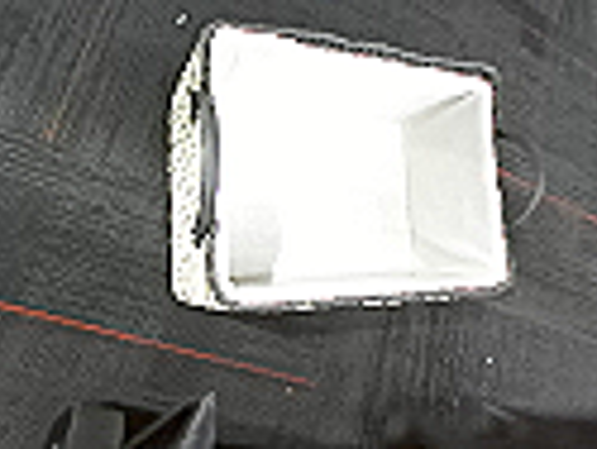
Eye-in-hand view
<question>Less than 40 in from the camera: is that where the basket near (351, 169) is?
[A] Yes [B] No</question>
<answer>[A] Yes</answer>
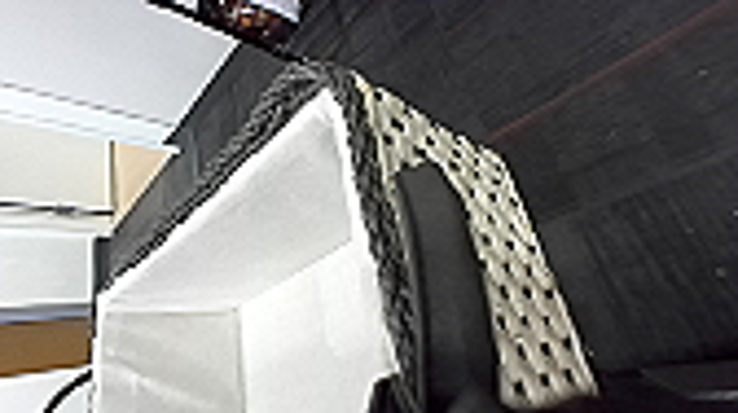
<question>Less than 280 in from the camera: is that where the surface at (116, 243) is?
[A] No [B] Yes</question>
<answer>[B] Yes</answer>
